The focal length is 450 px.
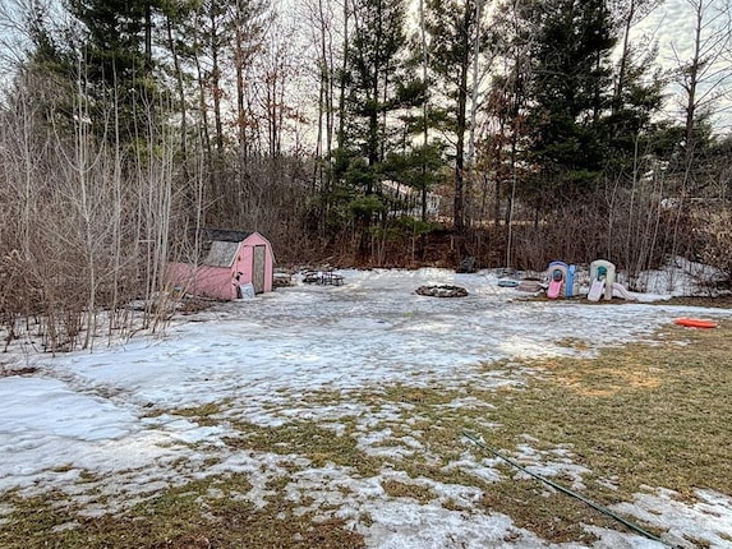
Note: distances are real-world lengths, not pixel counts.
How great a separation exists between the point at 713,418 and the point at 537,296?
21.2 ft

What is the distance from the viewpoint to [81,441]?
10.2ft

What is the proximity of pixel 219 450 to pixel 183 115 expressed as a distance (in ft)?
35.1

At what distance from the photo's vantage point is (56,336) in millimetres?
5602

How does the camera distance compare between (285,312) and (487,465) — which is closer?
(487,465)

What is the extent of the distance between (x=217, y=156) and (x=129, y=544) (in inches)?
540

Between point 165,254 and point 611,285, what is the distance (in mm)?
8582

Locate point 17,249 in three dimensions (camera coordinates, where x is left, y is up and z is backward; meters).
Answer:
(4.14, 0.30, -5.24)

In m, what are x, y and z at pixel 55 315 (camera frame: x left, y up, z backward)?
(3.93, -0.52, -5.61)

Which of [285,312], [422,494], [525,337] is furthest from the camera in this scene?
[285,312]

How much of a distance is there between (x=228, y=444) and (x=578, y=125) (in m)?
14.3

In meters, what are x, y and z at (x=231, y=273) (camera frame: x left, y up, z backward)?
(2.79, 0.02, -9.24)

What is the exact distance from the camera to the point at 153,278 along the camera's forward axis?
613 cm

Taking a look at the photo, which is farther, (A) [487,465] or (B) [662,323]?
(B) [662,323]

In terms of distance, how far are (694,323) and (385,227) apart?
925cm

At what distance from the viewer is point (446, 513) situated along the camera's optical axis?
2365mm

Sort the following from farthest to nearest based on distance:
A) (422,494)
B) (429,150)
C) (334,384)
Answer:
1. (429,150)
2. (334,384)
3. (422,494)

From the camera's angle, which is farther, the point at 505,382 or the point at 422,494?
the point at 505,382

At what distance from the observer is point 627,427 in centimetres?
353

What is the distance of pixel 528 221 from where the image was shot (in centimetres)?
1414

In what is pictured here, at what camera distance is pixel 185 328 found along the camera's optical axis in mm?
6769

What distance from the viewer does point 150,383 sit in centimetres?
439

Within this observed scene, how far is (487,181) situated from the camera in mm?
14868
